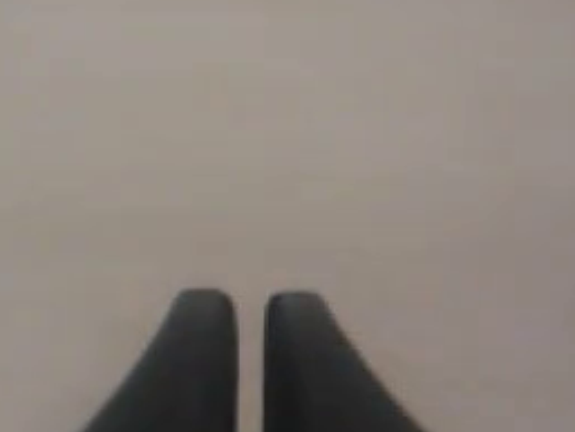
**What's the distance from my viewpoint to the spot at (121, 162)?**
47.0 cm

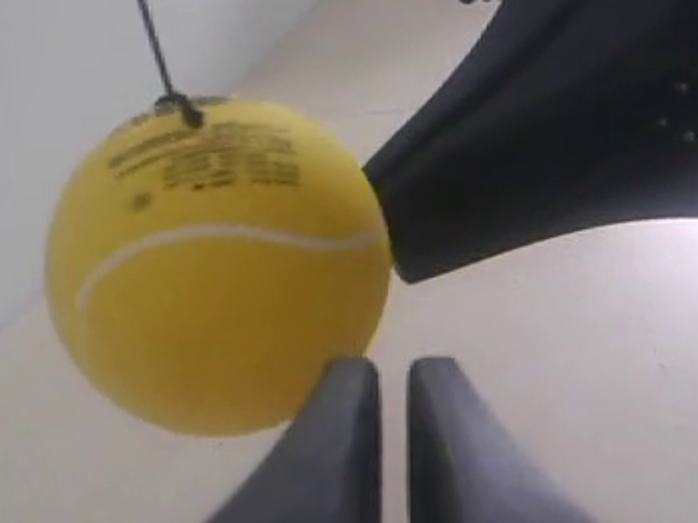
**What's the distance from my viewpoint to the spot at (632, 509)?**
37.8 cm

